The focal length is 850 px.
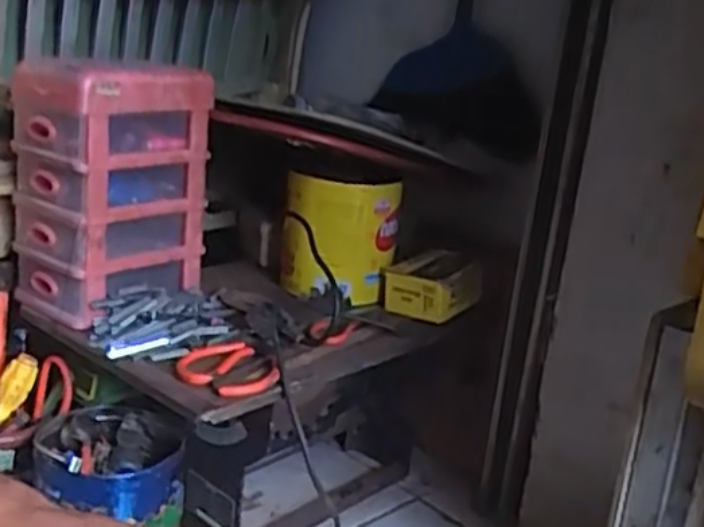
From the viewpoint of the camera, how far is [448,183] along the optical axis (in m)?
1.000

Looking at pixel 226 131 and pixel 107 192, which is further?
pixel 226 131

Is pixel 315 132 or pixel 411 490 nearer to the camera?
pixel 315 132

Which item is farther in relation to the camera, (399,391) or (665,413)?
(399,391)

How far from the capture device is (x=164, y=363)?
32.66 inches

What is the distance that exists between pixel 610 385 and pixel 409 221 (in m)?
0.316

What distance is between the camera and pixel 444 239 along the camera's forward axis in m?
1.065

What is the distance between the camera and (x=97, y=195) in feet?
2.807

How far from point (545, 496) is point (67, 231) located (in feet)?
2.000

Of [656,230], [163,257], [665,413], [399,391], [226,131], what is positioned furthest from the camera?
[399,391]

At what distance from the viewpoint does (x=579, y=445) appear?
0.949 meters

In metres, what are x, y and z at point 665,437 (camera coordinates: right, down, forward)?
(0.270, 0.150, 0.736)

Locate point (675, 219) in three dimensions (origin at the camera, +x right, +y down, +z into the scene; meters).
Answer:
(0.315, -0.043, 0.833)

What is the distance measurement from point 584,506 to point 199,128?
595mm

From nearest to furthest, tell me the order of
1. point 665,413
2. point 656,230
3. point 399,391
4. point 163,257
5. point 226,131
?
point 665,413 → point 656,230 → point 163,257 → point 226,131 → point 399,391

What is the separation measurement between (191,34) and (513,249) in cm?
49.6

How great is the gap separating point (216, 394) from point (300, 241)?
0.951 ft

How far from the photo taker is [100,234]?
0.874 metres

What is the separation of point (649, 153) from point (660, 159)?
0.013 m

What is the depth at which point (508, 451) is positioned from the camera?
104.5 cm

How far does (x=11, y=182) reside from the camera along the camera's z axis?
2.992 ft

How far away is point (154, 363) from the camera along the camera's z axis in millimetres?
824

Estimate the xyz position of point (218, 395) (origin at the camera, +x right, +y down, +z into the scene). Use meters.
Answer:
(-0.122, 0.121, 0.776)
